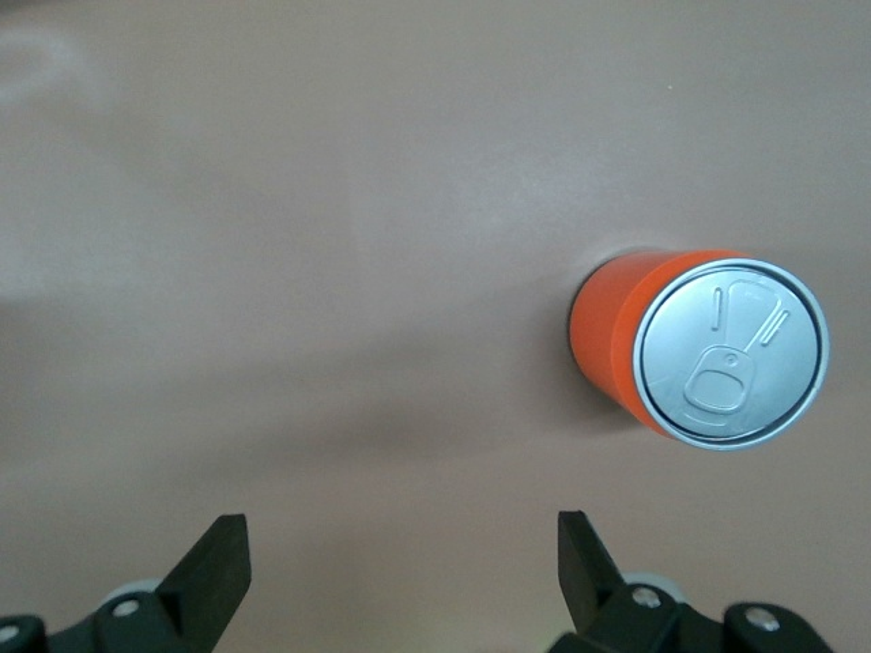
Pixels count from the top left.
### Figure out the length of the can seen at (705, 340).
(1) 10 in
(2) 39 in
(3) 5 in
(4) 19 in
(1)

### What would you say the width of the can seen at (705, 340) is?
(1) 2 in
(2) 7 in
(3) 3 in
(2)

